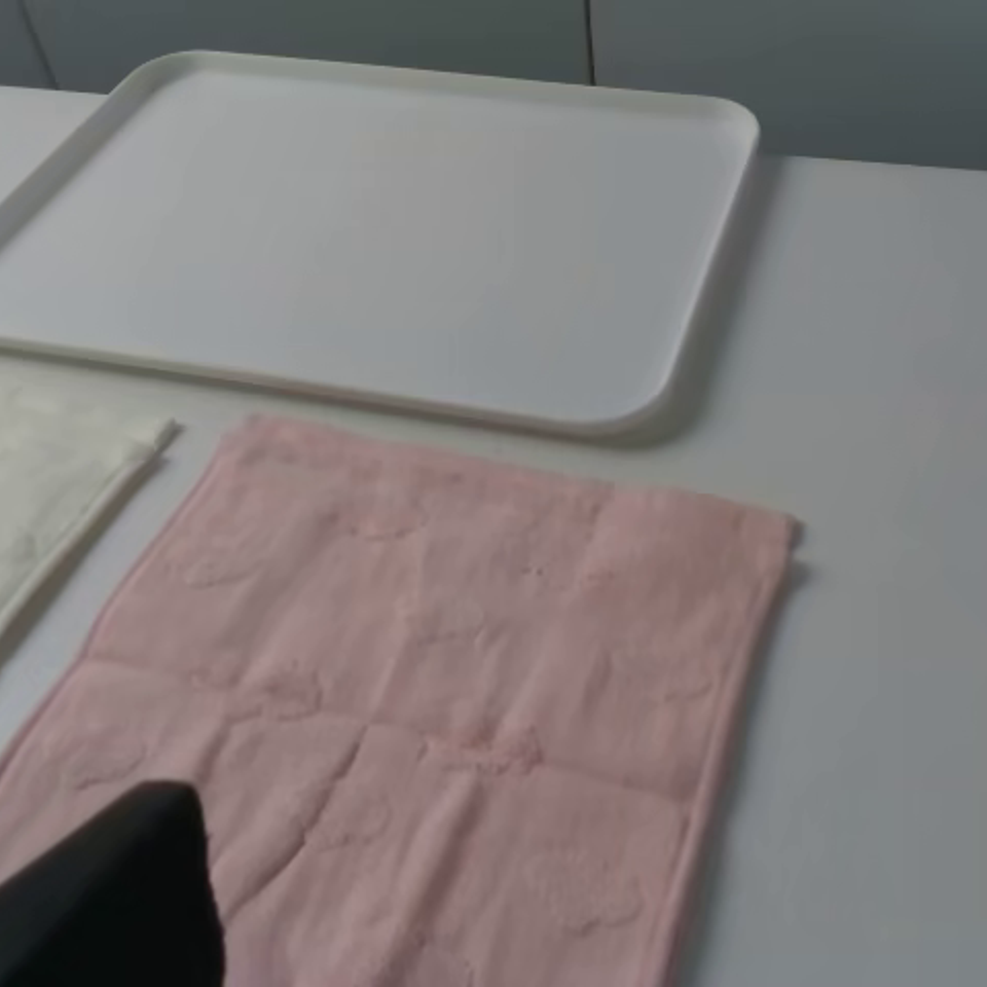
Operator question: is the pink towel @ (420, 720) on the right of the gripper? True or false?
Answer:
False
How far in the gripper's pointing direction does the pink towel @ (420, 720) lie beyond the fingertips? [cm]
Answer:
26.4
